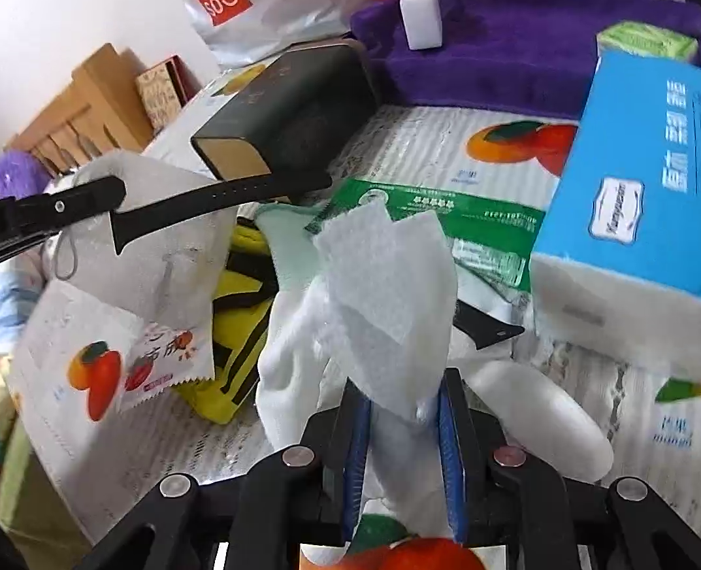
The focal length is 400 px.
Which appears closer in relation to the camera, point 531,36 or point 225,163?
point 225,163

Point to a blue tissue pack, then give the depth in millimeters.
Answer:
[662, 219], 97 millimeters

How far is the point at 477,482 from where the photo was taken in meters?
0.07

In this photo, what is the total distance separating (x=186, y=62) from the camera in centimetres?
75.2

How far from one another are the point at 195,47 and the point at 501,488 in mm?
917

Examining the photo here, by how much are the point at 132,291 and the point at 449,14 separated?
39.7cm

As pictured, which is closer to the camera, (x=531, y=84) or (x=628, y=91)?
(x=628, y=91)

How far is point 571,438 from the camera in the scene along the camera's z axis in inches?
4.31

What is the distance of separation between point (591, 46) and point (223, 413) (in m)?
0.38

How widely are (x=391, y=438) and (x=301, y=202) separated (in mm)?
185

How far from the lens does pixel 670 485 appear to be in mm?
96

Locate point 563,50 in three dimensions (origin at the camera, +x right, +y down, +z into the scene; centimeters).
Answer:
(16.9, -19.5, 25.6)

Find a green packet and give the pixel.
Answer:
(448, 219)

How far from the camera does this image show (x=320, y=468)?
77mm

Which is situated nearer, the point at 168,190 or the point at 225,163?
the point at 168,190

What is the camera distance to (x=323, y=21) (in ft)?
1.36

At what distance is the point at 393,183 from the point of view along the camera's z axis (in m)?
0.24

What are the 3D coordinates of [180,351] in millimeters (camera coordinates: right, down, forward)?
(-87, 33, 190)

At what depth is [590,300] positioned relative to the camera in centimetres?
11.4
